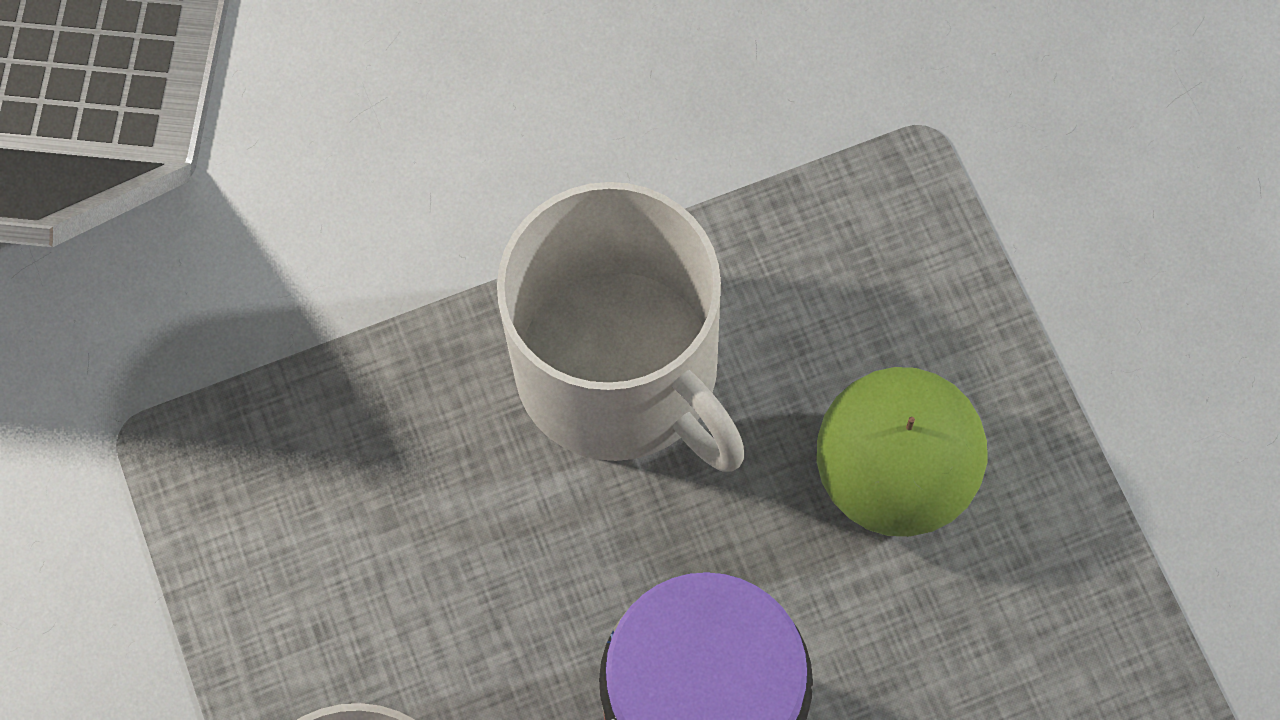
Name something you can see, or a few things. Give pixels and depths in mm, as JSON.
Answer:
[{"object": "mug", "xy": [617, 321], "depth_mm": 957}]

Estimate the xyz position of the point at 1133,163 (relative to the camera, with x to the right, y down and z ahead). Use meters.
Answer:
(0.225, -0.090, 0.984)

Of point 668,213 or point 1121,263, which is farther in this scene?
point 1121,263

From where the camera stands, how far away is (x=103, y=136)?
3.230 ft

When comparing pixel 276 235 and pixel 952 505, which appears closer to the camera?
pixel 952 505

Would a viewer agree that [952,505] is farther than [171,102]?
No

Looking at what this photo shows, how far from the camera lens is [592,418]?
34.89 inches

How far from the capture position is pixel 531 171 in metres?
0.989

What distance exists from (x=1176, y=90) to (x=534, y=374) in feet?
1.125

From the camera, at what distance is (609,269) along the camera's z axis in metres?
0.961

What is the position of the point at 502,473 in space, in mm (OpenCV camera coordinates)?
(-60, 49, 938)

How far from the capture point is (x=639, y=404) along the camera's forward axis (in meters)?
0.873

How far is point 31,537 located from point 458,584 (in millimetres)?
187

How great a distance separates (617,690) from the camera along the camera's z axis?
77.1 cm

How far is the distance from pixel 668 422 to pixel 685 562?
0.203 feet

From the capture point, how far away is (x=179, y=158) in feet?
3.219

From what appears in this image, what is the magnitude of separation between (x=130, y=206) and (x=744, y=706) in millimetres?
336

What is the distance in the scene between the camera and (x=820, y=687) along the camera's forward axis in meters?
0.903
